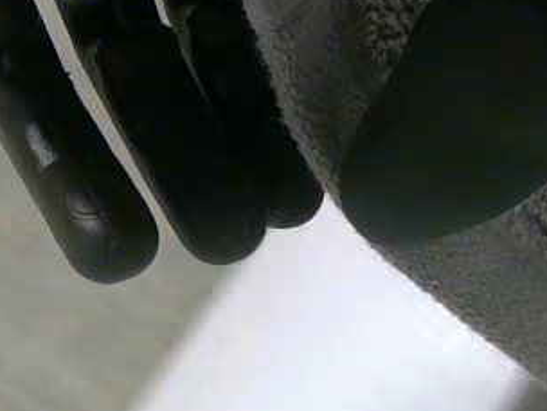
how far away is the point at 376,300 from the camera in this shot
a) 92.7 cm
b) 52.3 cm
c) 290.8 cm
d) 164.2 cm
b)
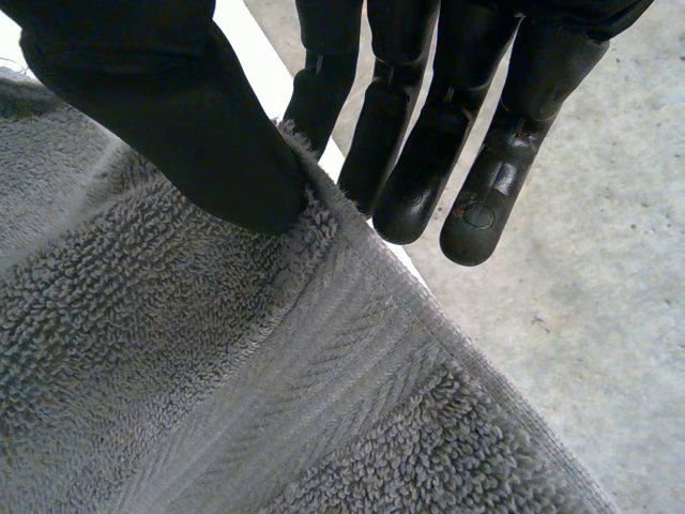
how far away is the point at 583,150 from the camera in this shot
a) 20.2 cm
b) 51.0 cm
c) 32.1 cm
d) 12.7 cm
b)
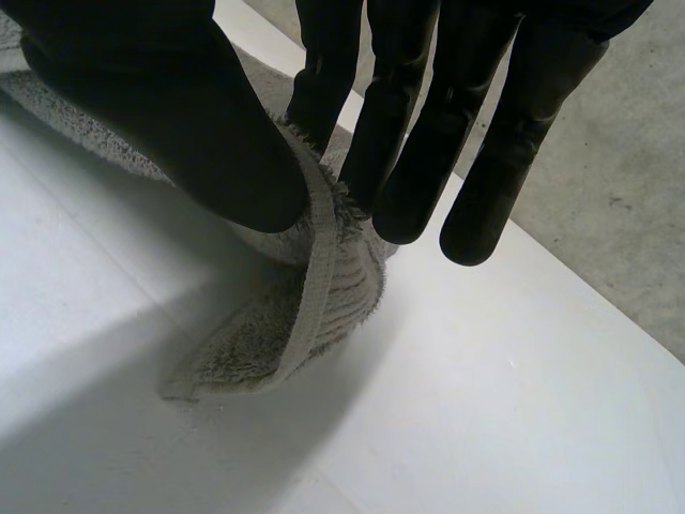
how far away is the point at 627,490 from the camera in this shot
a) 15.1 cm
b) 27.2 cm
b)
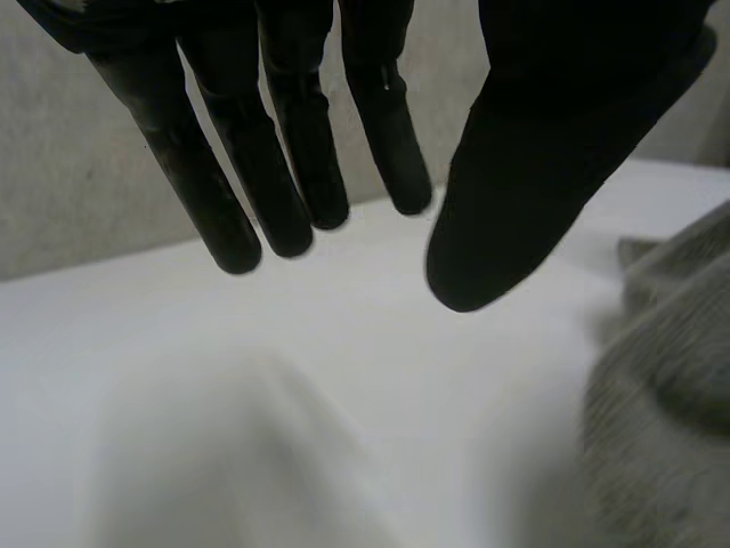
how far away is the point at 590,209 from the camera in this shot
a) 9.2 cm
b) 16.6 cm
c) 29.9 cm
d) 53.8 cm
d)
